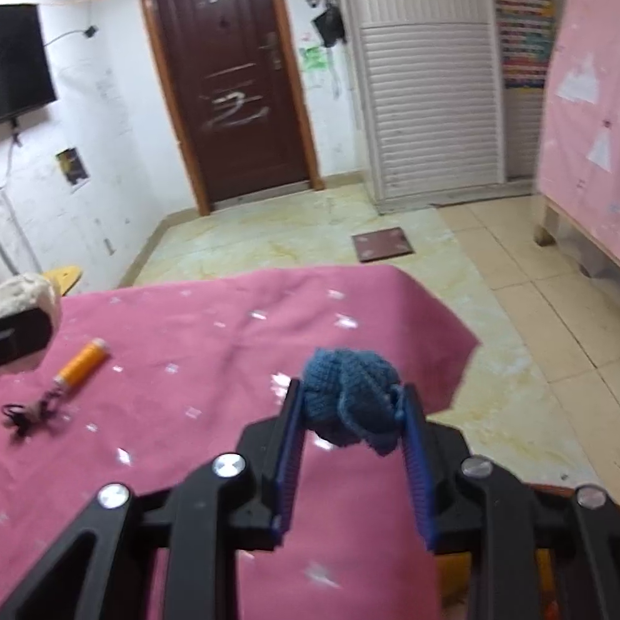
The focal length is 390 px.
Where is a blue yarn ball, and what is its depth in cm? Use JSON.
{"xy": [352, 394], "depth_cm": 10.1}
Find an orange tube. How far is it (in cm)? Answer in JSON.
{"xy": [89, 359], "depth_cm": 26.3}
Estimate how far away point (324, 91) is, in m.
2.190
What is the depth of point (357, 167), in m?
2.508
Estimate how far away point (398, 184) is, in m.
2.011
